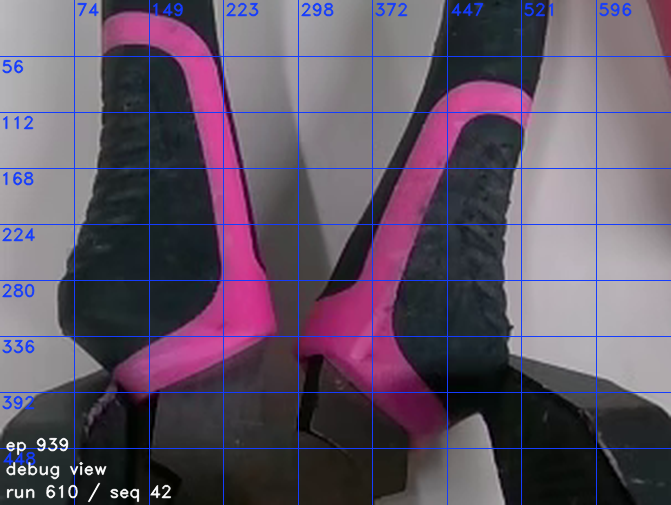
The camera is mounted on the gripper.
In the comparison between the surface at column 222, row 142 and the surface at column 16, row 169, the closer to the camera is the surface at column 222, row 142.
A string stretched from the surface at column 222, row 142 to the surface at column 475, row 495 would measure 5 cm.
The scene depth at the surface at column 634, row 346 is 11 cm.
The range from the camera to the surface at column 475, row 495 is 10 cm.
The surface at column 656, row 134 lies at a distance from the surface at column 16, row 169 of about 9 cm.
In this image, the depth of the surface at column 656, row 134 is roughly 12 cm.
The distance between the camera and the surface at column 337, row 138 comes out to 11 cm.
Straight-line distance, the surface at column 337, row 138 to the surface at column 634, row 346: 4 cm.
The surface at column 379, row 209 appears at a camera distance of 9 cm.
